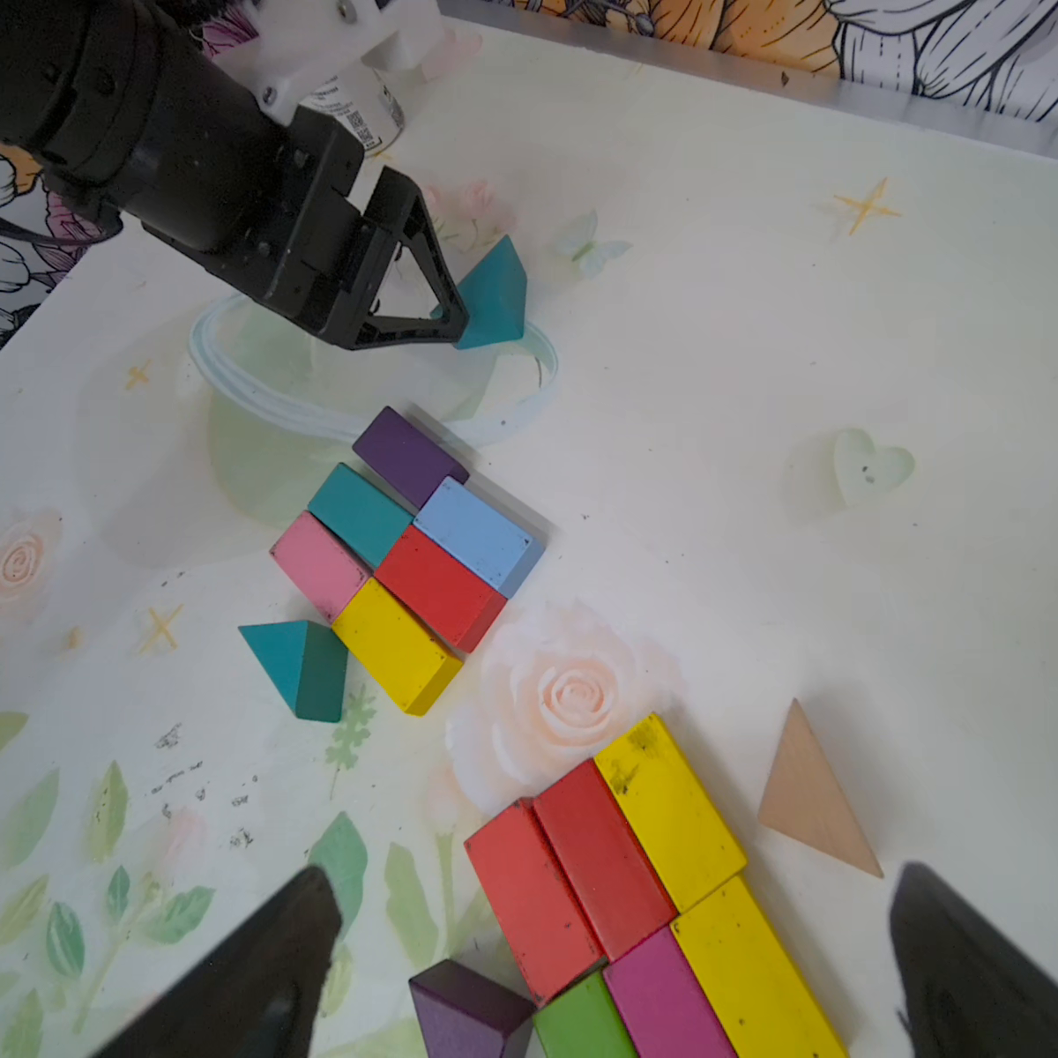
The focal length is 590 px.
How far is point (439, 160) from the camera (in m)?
0.389
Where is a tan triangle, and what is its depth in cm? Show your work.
Pixel: (808, 808)
Endpoints: (762, 824), (841, 786)
Apparent size = sqrt((841 - 762)^2 + (824 - 786)^2) = 88 px
Actual size ≈ 2.8 cm
Depth = focal length * actual size / apparent size = 590 * 2.8 / 88 = 18.8 cm
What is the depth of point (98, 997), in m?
0.269
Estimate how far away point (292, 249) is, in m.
0.218
